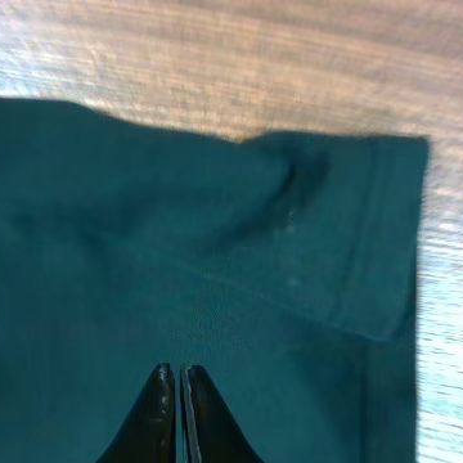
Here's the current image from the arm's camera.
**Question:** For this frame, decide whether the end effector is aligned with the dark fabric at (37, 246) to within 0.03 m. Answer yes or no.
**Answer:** no

